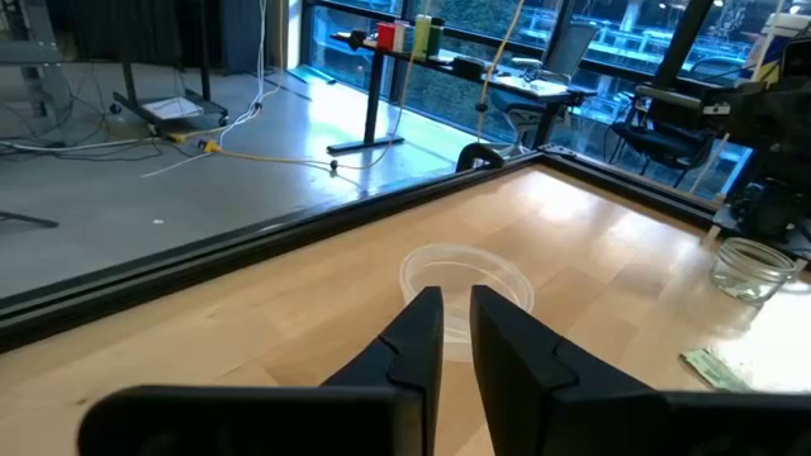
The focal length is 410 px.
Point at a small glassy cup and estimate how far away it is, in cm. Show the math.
Pixel: (753, 269)
Edges: (738, 298), (765, 245)
Size in pixels = √((765 − 738)² + (298 − 245)²) = 59 px
True size ≈ 7.3 cm
Depth = focal length × true size ÷ size in pixels = 410 × 7.3 ÷ 59 = 50.7 cm
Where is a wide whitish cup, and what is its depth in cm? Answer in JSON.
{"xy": [463, 274], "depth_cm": 37.5}
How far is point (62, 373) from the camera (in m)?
0.256
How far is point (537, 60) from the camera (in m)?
3.289
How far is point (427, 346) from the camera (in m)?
0.070
